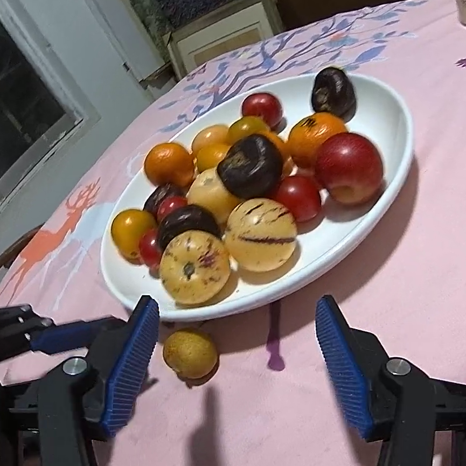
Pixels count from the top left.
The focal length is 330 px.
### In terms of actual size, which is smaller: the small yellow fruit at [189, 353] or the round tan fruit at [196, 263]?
the small yellow fruit

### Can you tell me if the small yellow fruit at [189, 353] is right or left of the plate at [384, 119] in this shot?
left

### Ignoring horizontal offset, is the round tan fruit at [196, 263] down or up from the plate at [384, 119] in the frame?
down

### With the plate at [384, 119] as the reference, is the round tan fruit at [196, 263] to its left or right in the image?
left

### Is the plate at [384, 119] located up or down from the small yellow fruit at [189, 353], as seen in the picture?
up

